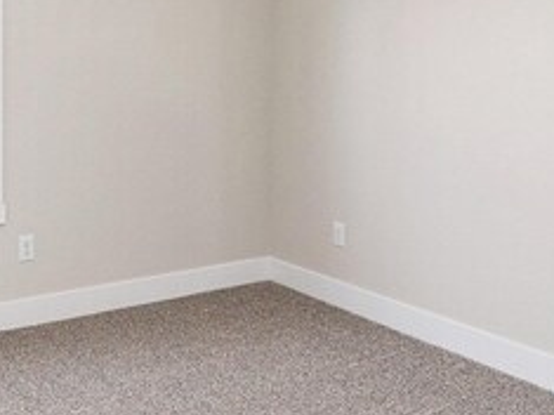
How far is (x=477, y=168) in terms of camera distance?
3423 mm

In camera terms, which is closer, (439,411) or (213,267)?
(439,411)

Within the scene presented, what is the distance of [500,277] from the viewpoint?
11.1 ft

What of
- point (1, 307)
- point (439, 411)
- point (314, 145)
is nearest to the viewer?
point (439, 411)

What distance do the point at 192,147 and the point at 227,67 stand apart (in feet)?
1.70

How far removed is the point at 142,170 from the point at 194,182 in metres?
0.35

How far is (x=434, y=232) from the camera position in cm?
364

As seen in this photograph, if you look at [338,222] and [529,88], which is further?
[338,222]

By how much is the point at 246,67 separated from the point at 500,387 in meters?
2.17

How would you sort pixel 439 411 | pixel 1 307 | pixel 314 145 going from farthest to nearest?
pixel 314 145, pixel 1 307, pixel 439 411

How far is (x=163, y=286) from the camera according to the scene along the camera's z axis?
418cm

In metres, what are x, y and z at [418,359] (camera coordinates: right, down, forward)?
(0.59, 0.64, 3.48)

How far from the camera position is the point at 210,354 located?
342cm

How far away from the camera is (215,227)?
438 cm

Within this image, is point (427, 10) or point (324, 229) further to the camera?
point (324, 229)

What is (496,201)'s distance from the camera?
3.37 metres

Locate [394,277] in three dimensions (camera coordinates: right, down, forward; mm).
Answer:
(556, 323, 3862)

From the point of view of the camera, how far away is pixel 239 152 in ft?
14.5

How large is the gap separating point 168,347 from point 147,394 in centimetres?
51

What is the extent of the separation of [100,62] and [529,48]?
2.03 meters

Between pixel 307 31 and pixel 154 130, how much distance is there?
1.03m

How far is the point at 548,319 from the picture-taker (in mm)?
3248

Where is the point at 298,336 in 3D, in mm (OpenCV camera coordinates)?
(80, 594, 3704)
